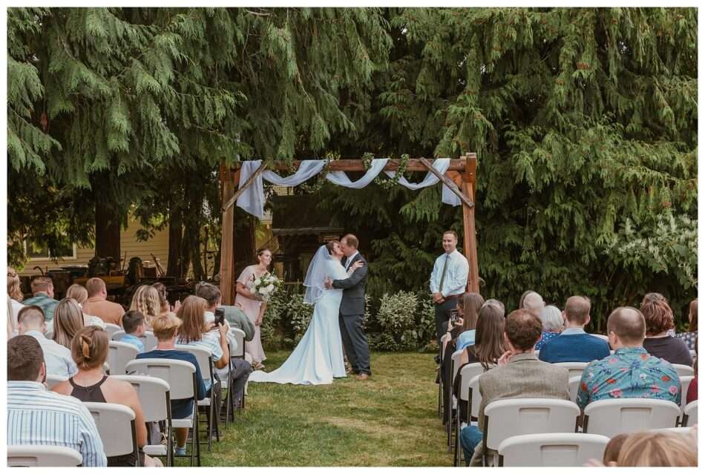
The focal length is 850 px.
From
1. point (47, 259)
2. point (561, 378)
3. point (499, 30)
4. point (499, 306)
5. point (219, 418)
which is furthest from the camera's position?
point (47, 259)

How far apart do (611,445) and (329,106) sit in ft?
32.7

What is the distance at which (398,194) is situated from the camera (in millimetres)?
15539

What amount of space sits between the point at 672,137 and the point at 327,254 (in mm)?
7736

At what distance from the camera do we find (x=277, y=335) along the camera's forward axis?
13797mm

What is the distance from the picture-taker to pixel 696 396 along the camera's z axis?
194 inches

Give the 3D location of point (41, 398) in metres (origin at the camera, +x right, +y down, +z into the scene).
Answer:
(-1.45, 0.75, 3.97)

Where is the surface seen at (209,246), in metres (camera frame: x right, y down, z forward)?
(-5.04, 0.34, 30.02)

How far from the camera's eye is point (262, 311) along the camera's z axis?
435 inches

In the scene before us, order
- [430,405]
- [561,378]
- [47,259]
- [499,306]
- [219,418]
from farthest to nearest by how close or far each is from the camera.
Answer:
[47,259] > [430,405] > [219,418] > [499,306] > [561,378]

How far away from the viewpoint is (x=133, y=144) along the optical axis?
9.98m

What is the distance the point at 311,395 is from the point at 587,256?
697cm

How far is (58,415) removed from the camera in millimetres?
3928

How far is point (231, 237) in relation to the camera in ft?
39.2

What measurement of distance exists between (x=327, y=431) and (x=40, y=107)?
17.4ft

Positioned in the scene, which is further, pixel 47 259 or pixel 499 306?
pixel 47 259

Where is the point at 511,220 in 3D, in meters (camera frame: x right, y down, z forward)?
(2.87, -0.29, 15.33)

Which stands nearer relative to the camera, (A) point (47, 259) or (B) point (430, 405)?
(B) point (430, 405)

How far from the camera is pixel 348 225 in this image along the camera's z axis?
647 inches

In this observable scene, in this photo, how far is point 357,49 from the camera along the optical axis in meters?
11.3

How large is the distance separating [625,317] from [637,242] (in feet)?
32.1

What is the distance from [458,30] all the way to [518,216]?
352 cm

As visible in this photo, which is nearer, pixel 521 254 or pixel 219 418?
pixel 219 418
